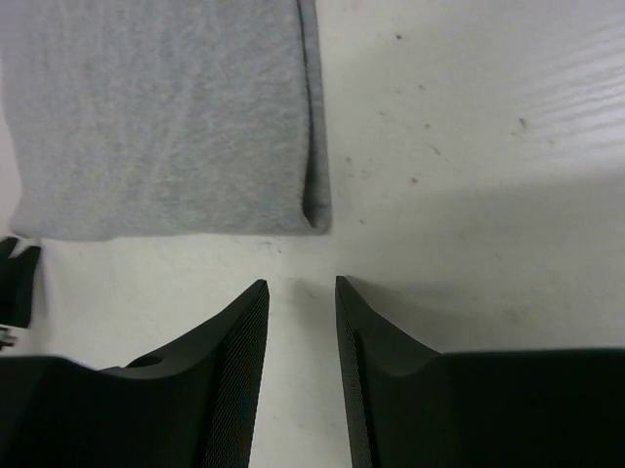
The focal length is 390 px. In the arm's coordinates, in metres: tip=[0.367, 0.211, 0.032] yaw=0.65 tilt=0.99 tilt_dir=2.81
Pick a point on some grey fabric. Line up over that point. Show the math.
Grey fabric: at (166, 117)
Spot straight below the gripper: (321, 281)
Gap right in the picture ≈ -0.103 m
Gap up in the picture ≈ 0.081 m
Picture right, in the arm's axes = (cos(yaw), sin(yaw)) = (cos(0.65), sin(0.65)) = (0.796, 0.605)
Picture up, in the arm's axes = (-sin(yaw), cos(yaw)) = (-0.605, 0.796)
Move = gap right × picture right + gap up × picture up = -0.103 × (0.796, 0.605) + 0.081 × (-0.605, 0.796) = (-0.131, 0.002) m
Target = tip + move = (0.367, 0.211) + (-0.131, 0.002) = (0.236, 0.213) m
Distance to move = √((-0.131)² + 0.002²) = 0.131 m
Lined up to begin with (within 0.02 m)? 0.131 ≥ 0.02, so no
